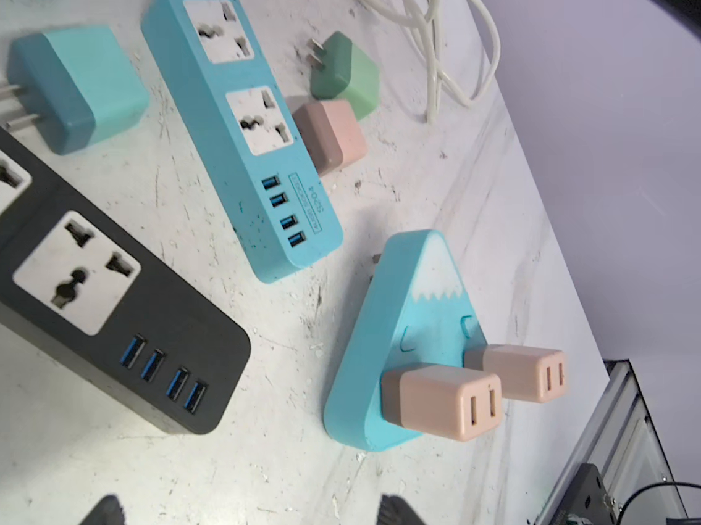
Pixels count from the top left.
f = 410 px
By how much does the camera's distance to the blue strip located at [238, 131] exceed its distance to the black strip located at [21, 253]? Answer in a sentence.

The blue strip located at [238, 131] is more remote from the camera than the black strip located at [21, 253] by 8.6 cm.

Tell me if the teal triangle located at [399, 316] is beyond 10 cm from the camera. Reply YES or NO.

YES.

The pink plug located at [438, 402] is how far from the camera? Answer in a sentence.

The scene depth at the pink plug located at [438, 402] is 21.0 cm.

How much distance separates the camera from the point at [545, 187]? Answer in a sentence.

From the lens, the point at [545, 187] is about 63.0 cm away.

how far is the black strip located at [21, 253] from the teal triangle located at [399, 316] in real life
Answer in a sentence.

The distance separating the teal triangle located at [399, 316] and the black strip located at [21, 253] is roughly 19.0 cm.

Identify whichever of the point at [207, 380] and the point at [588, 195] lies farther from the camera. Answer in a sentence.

Between the point at [207, 380] and the point at [588, 195], the more distant from the lens is the point at [588, 195].

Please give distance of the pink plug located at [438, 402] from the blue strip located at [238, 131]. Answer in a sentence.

Going straight from the pink plug located at [438, 402] to the blue strip located at [238, 131] covers 16.0 cm.

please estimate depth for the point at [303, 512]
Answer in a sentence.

The picture puts the point at [303, 512] at a depth of 21.8 cm.

